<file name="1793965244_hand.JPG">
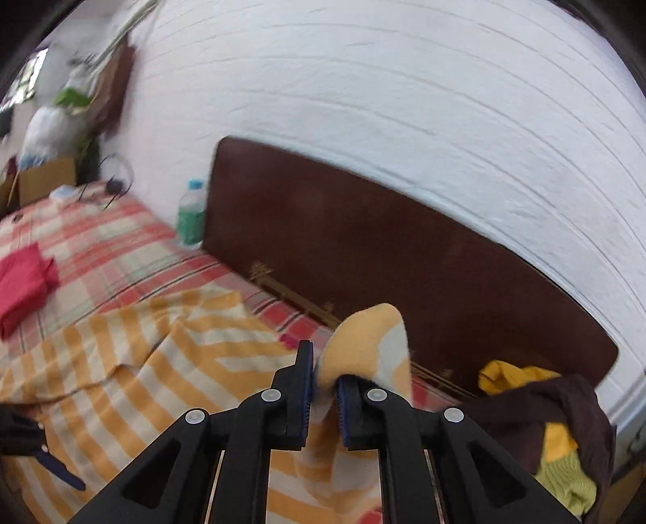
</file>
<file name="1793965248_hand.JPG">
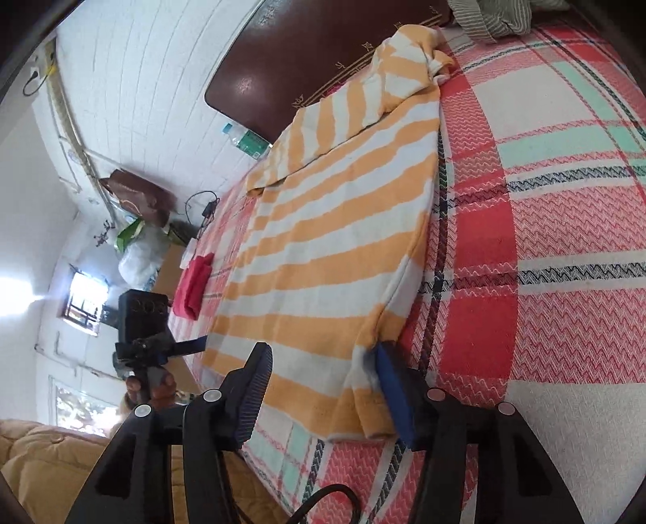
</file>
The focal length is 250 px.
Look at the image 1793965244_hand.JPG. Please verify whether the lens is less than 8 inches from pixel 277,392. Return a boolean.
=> True
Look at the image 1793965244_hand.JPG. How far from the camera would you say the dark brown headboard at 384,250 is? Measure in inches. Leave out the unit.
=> 13.3
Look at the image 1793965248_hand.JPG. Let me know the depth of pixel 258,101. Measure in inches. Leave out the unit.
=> 18.5
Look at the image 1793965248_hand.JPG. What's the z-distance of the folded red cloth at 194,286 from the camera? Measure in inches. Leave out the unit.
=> 19.7
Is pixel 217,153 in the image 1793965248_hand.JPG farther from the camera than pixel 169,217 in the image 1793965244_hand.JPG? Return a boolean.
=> True
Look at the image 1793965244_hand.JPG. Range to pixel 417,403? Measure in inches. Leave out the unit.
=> 12.2
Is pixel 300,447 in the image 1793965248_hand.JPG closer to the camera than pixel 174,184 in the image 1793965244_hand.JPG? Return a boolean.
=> True
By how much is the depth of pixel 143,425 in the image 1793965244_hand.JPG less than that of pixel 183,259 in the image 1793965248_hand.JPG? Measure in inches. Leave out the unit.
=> 33.5
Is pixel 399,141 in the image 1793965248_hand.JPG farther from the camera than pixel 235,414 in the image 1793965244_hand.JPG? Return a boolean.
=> True
